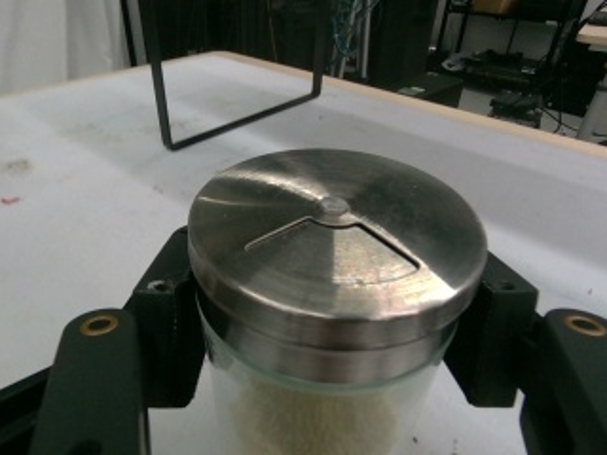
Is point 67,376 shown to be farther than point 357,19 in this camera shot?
No

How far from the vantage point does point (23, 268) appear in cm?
20.7

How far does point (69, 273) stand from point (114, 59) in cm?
169.7

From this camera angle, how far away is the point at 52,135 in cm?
34.5

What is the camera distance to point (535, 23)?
8.827 feet

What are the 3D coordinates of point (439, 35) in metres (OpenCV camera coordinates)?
(0.943, -1.347, 2.932)

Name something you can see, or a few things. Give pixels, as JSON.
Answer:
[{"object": "glass shaker", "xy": [336, 236]}]

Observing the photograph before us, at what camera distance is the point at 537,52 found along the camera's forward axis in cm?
274.9

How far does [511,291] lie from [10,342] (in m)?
0.19

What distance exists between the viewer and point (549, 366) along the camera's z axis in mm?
66

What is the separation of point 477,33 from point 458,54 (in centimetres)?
17.3

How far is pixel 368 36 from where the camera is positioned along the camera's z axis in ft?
7.51

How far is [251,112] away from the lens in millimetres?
408

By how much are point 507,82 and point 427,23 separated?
0.76 m

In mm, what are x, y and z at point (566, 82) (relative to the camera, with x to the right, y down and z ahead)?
(1472, -817, 2400)

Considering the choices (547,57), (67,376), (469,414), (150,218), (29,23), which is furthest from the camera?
(547,57)

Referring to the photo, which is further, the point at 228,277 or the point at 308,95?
the point at 308,95

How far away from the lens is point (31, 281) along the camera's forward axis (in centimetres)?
20.0
